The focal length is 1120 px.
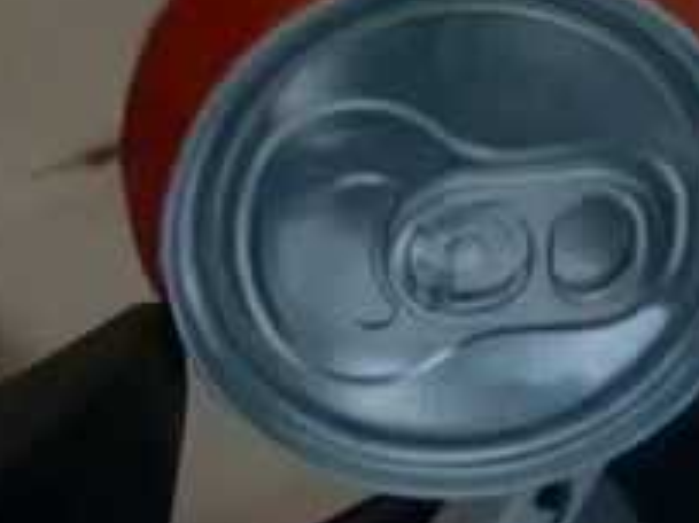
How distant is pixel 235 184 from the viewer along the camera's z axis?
0.096 meters

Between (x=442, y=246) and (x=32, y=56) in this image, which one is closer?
(x=442, y=246)

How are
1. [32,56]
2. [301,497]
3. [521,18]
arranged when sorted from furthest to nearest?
1. [301,497]
2. [32,56]
3. [521,18]

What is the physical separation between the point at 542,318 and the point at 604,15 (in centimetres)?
2.9

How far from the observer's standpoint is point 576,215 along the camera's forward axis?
99 mm

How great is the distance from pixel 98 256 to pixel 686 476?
151mm

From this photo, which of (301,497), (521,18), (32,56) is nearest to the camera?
(521,18)

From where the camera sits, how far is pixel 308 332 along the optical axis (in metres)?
0.104

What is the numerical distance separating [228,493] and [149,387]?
0.189 m

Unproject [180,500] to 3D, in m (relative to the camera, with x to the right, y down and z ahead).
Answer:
(-0.041, 0.058, 0.280)

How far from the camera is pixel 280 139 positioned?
0.310 ft

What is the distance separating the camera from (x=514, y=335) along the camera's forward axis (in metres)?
0.105

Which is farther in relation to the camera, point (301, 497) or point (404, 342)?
point (301, 497)

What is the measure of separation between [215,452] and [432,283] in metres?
0.182

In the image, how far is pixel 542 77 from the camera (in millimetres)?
93

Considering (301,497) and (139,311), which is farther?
(301,497)

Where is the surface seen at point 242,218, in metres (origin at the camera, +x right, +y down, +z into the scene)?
(-0.009, -0.004, 0.098)

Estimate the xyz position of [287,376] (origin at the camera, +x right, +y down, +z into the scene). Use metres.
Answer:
(-0.006, 0.011, 0.106)

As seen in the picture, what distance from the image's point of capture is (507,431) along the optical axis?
0.110 metres

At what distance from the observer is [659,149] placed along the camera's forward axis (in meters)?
0.097

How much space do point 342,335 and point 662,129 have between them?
0.113 feet

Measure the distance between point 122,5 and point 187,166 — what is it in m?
0.130

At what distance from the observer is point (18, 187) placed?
23.5 cm
